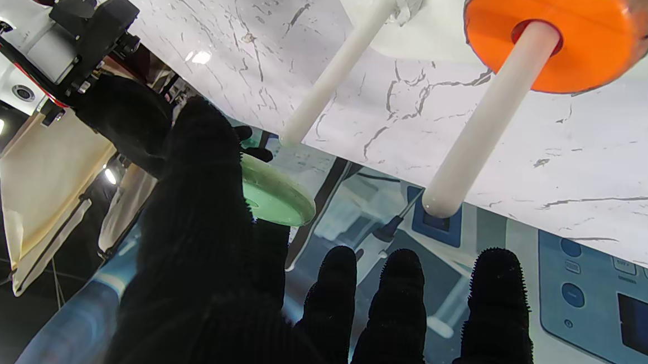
From the viewpoint of this photo, point (506, 160) is 0.23m away.
Point (467, 175) sits 0.08m from the camera.
Point (540, 285) appears at a camera distance of 0.42m.
In camera coordinates, point (82, 330) has a depth of 0.87m.
Of point (351, 102) and point (341, 10), nearest the camera position is point (341, 10).
From the lens, point (591, 269) is about 0.41m away.
Point (467, 175) lies at a distance from point (351, 102) of about 0.23m.
